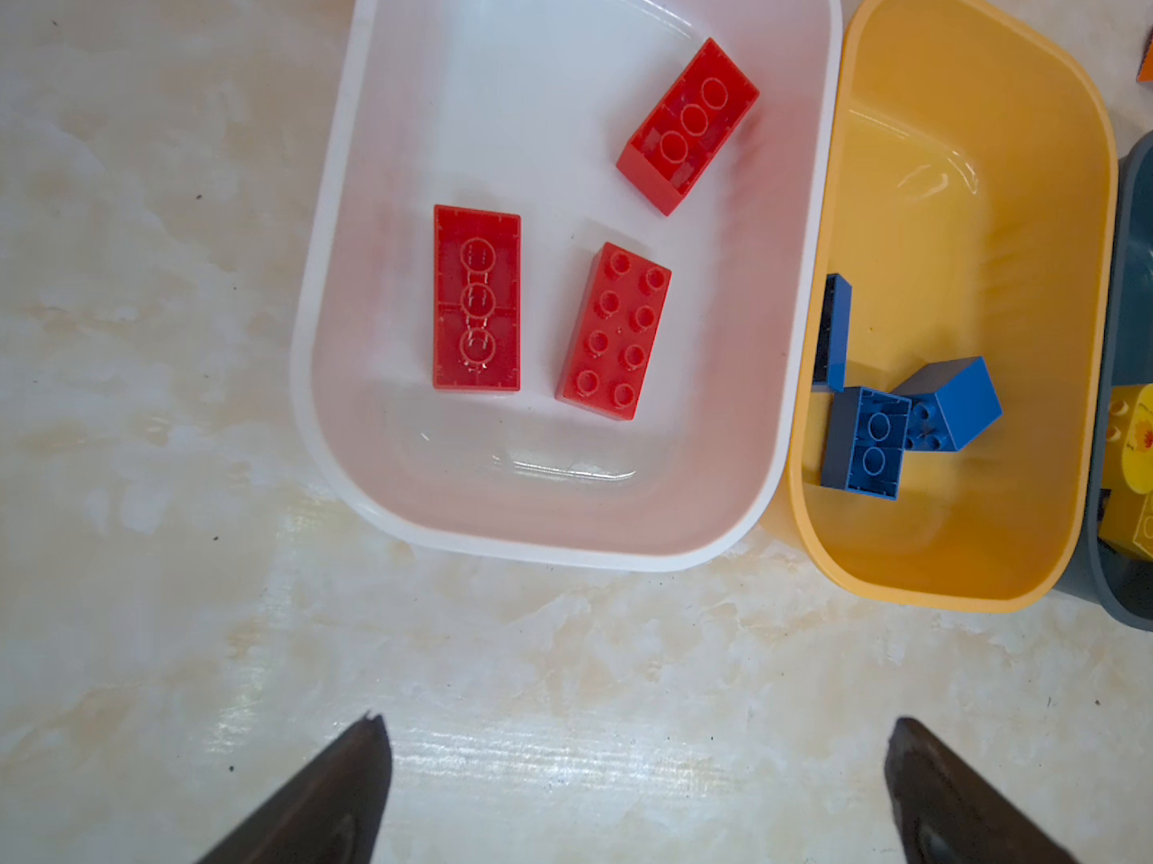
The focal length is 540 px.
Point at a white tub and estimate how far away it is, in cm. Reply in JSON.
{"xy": [506, 67], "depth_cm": 23.1}
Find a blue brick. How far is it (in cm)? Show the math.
Location: (949, 388)
Edges: (940, 362), (957, 449)
Size in pixels = sqrt((957 - 940)**2 + (449 - 362)**2) = 89 px
Actual size ~ 4.5 cm
Distance = focal length * actual size / size in pixels = 540 * 4.5 / 89 = 27.3 cm
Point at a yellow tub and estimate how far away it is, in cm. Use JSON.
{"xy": [965, 228], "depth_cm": 31.2}
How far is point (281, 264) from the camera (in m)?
0.205
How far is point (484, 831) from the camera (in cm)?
22.8
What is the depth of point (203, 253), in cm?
19.7
